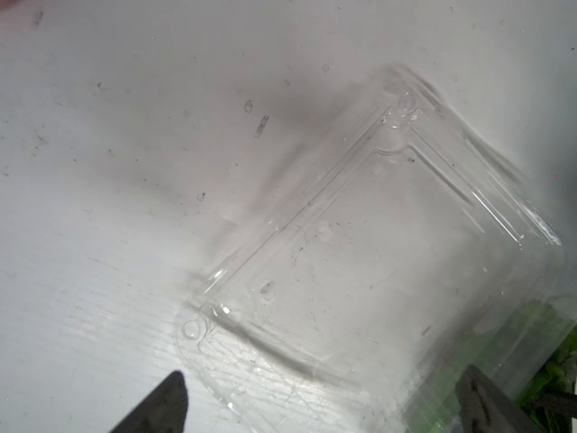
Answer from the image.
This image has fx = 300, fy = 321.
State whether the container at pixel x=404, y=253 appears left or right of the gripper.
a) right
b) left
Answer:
a
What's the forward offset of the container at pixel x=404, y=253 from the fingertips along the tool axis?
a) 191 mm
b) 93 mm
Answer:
b
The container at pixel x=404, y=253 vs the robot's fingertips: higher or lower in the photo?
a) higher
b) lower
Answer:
a
